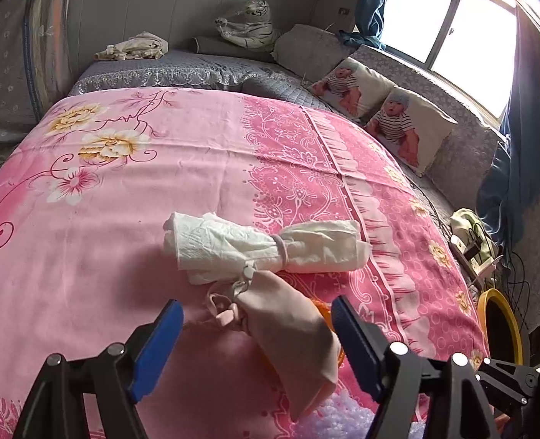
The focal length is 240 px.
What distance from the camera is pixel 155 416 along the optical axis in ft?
0.298

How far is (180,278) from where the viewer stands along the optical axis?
0.162 m

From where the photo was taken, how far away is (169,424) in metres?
0.090

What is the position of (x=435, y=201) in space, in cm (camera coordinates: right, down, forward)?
(68.5, -9.1, 80.2)

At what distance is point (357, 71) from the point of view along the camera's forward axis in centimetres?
110.1

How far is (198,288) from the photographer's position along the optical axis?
0.528ft

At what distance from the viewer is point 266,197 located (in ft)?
0.812

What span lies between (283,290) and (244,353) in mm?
60

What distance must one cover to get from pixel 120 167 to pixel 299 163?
0.730 ft

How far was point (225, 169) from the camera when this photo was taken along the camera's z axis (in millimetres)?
258

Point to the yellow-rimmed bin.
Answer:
(499, 332)

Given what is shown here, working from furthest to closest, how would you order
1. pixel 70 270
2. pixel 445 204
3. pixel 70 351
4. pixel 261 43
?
pixel 261 43, pixel 445 204, pixel 70 270, pixel 70 351

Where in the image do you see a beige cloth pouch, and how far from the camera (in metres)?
(288,336), 0.107 metres

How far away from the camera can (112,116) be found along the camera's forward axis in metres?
0.283

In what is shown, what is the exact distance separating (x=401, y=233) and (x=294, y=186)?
15.5cm

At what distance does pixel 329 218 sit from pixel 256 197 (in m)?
0.084

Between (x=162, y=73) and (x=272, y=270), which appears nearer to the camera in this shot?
(x=272, y=270)

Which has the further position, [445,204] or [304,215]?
[445,204]

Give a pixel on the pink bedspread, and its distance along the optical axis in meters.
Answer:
(111,225), 0.171 meters

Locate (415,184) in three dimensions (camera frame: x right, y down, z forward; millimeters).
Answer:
(578, -151, 808)
